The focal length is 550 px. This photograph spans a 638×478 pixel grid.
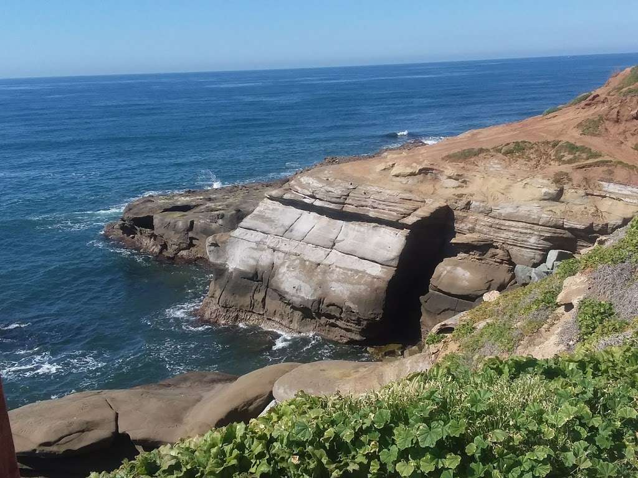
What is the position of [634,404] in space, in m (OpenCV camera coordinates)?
(4.28, 2.25, 7.50)

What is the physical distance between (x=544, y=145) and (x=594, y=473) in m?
24.5

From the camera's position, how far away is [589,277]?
1455cm

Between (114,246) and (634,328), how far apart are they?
3342 centimetres

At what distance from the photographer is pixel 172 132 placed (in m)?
78.6

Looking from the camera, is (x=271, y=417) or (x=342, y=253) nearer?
(x=271, y=417)

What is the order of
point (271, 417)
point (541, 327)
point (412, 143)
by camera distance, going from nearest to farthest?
point (271, 417) → point (541, 327) → point (412, 143)

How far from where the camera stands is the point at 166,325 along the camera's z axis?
90.1ft

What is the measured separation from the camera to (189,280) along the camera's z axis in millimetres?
32875

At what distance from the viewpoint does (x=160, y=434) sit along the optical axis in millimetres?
14844

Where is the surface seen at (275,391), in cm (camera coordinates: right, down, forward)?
(-114, 396, 1438)

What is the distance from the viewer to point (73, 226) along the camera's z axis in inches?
1634

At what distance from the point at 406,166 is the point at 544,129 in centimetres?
871

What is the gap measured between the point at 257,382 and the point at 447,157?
1777 centimetres

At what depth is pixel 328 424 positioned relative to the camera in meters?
7.25

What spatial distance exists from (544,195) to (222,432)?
20.8m

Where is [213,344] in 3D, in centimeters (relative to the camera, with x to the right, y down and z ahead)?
(-491, 491, 2567)

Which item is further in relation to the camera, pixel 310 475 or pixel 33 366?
pixel 33 366

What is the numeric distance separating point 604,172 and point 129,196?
37.5 m

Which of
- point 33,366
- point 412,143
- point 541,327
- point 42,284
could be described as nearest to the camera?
point 541,327

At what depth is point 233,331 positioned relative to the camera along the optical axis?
87.9ft

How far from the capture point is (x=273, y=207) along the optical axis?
29094 mm
